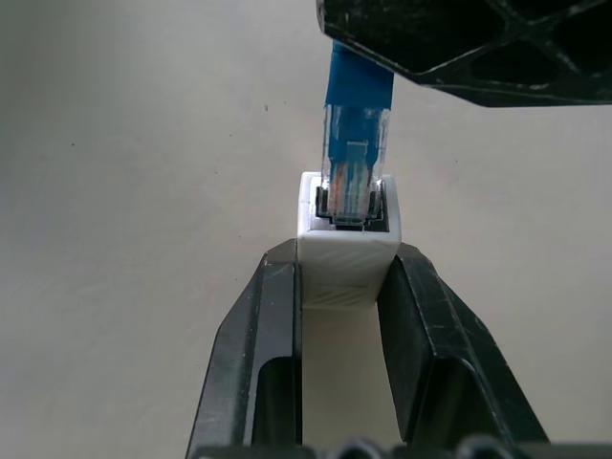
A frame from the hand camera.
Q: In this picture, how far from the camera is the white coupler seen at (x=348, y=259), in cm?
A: The depth is 8.1cm.
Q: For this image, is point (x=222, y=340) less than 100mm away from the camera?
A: yes
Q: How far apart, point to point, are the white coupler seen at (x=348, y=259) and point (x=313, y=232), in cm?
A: Just about 1.0cm.
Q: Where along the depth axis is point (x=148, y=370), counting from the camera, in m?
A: Close to 0.093m.
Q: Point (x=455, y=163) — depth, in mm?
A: The camera is 128mm from point (x=455, y=163).
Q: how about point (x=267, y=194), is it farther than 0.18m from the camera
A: no
